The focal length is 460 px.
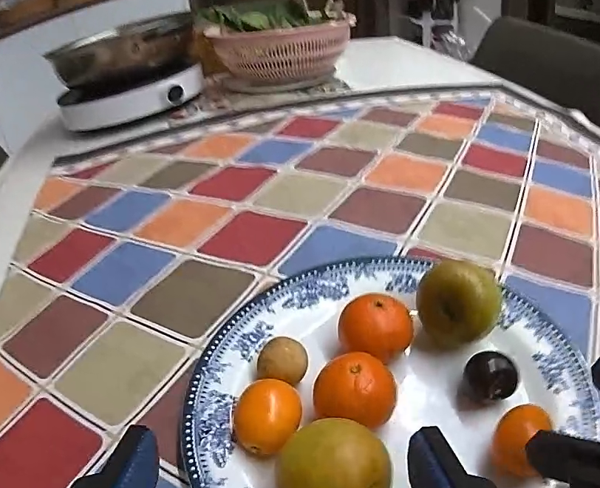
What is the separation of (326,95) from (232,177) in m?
0.285

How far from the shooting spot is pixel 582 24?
166.4 centimetres

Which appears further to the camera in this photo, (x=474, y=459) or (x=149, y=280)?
(x=149, y=280)

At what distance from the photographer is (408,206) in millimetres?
379

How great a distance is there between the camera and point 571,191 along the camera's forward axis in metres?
0.396

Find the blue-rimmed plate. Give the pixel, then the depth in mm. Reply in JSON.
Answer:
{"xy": [215, 480], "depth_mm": 180}

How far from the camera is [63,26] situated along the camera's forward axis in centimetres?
146.9

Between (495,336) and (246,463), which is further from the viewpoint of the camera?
(495,336)

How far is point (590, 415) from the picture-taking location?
18.5cm

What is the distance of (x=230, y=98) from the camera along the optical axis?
27.65 inches

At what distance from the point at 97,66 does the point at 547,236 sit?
62.5 cm

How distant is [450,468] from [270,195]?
343mm

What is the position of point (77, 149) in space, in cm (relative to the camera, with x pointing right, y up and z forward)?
(-32.4, 15.0, 60.8)

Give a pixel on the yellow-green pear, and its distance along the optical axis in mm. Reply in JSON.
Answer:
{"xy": [333, 484], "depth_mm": 146}

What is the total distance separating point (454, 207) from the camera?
37.4 centimetres

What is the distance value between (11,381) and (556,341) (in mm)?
347

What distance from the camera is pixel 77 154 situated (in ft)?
1.922

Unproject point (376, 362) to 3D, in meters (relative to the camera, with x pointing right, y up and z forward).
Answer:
(0.036, -0.055, 0.206)

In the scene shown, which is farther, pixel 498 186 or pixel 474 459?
pixel 498 186
